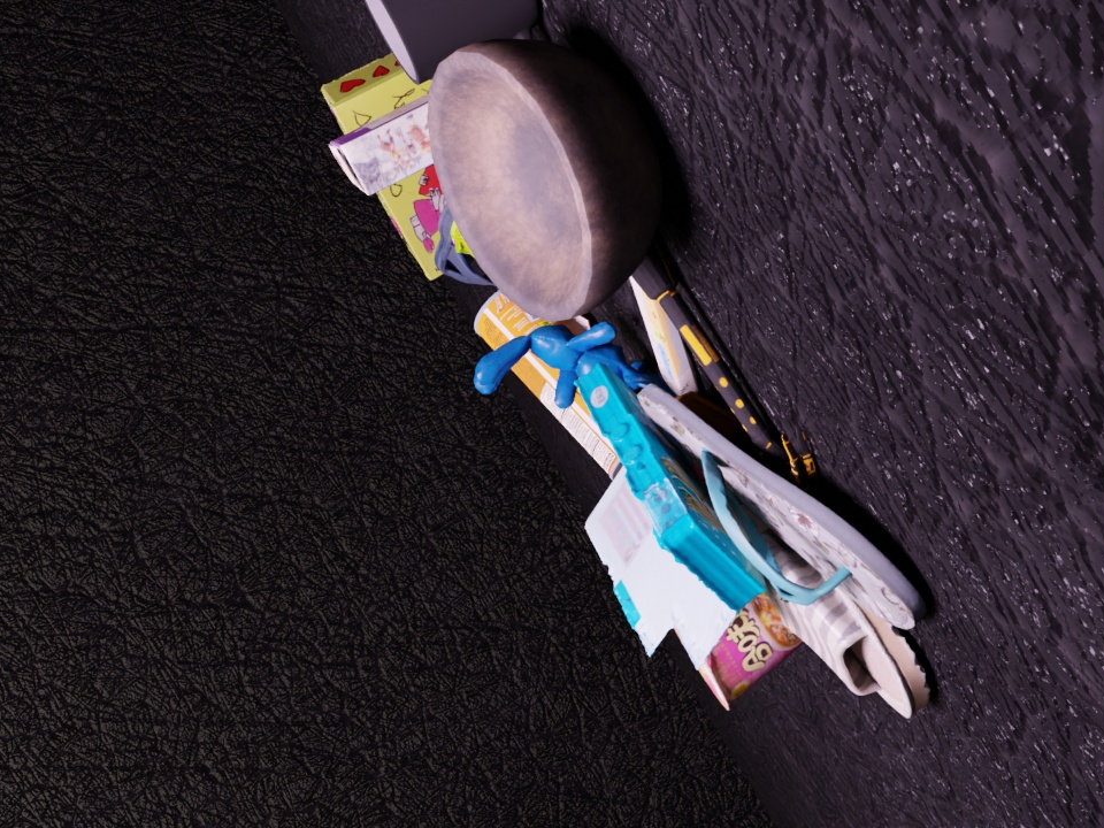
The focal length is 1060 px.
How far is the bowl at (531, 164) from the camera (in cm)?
62.1
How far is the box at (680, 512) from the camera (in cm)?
78.9
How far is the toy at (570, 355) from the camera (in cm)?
91.3
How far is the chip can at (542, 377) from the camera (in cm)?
105.9
